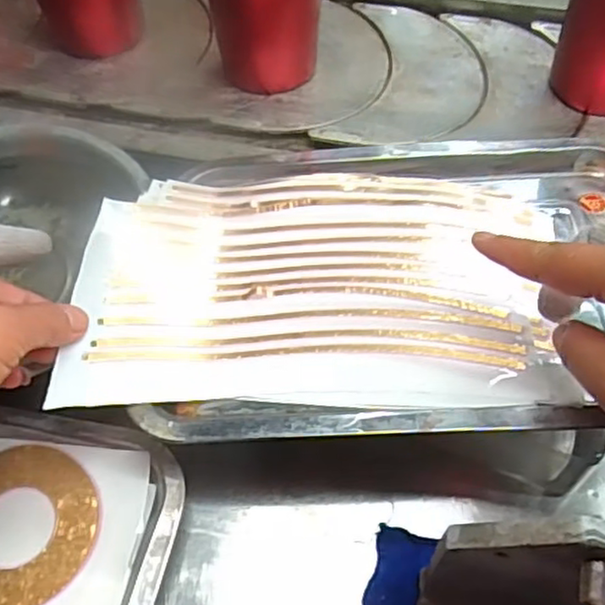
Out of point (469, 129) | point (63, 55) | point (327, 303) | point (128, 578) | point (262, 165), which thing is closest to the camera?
point (128, 578)

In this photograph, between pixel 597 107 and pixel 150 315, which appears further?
pixel 597 107

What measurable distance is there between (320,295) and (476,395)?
105mm

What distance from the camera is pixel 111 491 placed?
361 mm

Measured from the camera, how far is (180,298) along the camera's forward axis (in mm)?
379

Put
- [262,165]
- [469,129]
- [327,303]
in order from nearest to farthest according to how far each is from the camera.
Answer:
[327,303]
[262,165]
[469,129]

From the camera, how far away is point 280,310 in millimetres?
378

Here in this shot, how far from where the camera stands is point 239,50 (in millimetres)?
503

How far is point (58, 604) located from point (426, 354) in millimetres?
221

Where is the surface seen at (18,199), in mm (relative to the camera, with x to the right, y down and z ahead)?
(-198, -72, 470)

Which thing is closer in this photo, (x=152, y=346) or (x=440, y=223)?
(x=152, y=346)

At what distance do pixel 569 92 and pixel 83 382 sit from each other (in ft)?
1.349

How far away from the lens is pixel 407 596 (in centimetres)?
33.1

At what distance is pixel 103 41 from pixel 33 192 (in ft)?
0.520

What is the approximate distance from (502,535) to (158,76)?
0.435 m

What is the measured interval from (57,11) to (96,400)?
34.4 cm

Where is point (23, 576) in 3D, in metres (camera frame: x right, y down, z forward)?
(-0.140, 0.138, 0.342)

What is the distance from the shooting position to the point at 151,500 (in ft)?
1.166

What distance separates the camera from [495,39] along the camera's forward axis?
0.558 metres

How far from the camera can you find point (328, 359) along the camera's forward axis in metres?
0.357

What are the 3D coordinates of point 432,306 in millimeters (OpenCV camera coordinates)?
(72, 2, 368)

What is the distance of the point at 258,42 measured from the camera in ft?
1.619

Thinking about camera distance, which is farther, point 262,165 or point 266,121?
point 266,121
